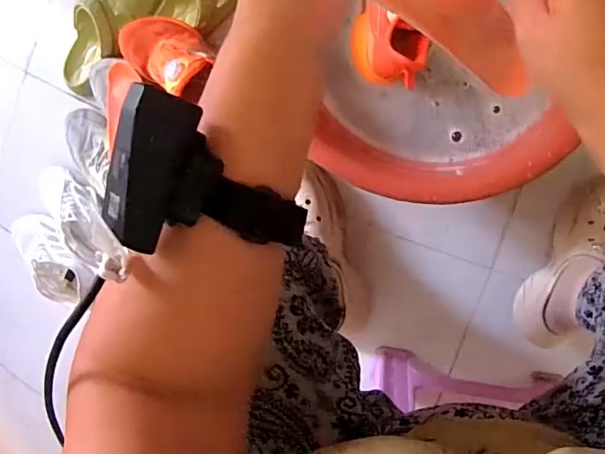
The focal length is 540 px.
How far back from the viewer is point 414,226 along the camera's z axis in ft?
2.49

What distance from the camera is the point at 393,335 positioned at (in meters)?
0.79

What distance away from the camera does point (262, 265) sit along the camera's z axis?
0.28 m

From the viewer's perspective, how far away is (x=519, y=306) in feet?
2.35

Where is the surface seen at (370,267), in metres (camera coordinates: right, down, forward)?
(0.097, 0.059, 0.780)

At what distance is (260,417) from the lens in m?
0.35

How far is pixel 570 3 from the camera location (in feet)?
0.69

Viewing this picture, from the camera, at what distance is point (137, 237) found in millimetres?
232

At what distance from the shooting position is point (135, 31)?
72.2 cm

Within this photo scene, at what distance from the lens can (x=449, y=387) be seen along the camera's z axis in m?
0.77
